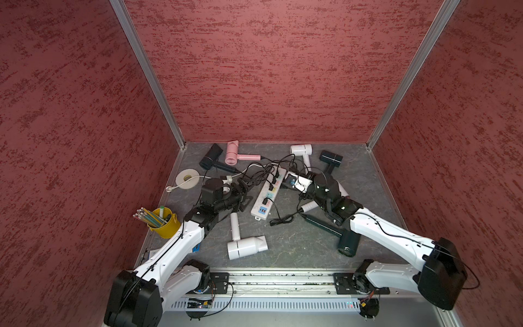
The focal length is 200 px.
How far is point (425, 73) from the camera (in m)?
0.847
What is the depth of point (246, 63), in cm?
88.2
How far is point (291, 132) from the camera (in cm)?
120.0
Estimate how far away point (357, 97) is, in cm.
101.9
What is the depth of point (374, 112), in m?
1.091
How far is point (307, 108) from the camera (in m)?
1.059
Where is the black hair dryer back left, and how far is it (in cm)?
(206, 162), 107.1 cm
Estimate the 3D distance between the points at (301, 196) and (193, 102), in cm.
75.0
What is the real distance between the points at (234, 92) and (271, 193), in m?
0.538
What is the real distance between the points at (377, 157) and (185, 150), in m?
1.188
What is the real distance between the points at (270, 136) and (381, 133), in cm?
65.9
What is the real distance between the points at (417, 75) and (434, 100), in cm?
17.1
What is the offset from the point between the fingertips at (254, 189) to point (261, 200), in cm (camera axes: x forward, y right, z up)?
15.8, 2.2, -7.6
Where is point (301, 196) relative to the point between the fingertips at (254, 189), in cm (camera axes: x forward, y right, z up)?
-7.2, 17.5, -1.6
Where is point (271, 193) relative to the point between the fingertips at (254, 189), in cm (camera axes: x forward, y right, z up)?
18.8, 7.1, -4.5
